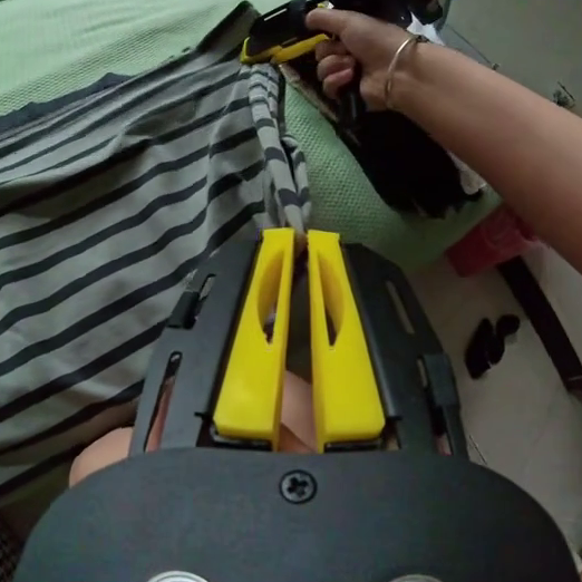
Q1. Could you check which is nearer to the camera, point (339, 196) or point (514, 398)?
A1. Point (339, 196) is nearer the lens.

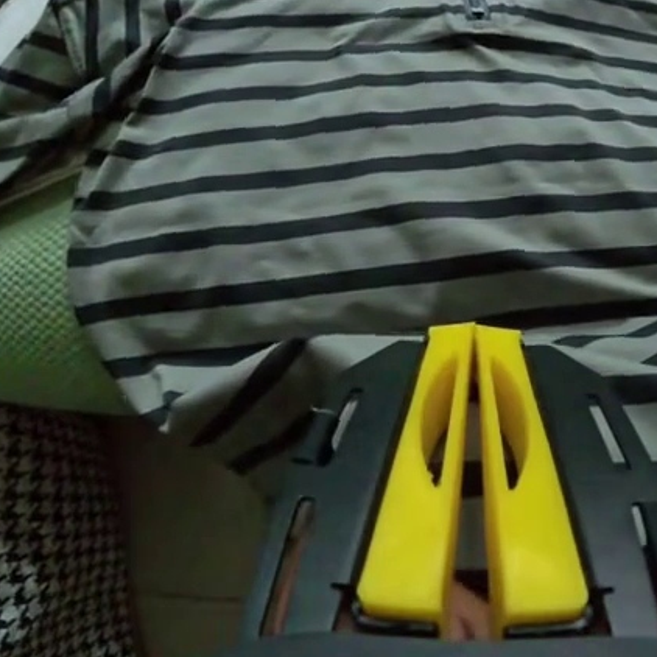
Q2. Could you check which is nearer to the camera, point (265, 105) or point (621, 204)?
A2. Point (621, 204) is nearer the lens.

